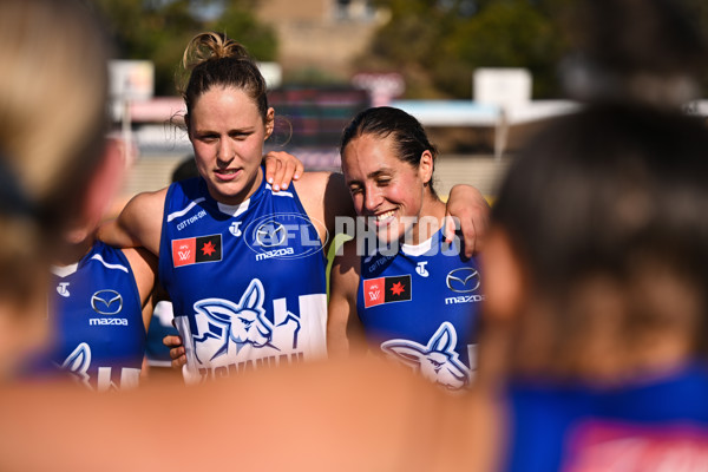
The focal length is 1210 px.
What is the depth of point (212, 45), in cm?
213.3
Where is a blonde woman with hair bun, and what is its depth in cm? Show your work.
Position in the image: (240, 228)
Edge pixels: (218, 33), (257, 366)
Span in pixels = √((257 − 218)² + (366 − 33)²) = 335 px
True span ≈ 57.5 cm
Distance = focal length × true span ÷ span in pixels = 1210 × 57.5 ÷ 335 = 207.7 cm
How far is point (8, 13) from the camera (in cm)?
109.8
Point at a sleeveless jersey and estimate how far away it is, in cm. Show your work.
Position in the image: (242, 279)
Edge pixels: (197, 177), (275, 364)
Span in pixels = √((275 − 197)² + (364 − 177)²) = 203 px
True span ≈ 34.7 cm
Distance = focal length × true span ÷ span in pixels = 1210 × 34.7 ÷ 203 = 206.8 cm
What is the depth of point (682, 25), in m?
1.155
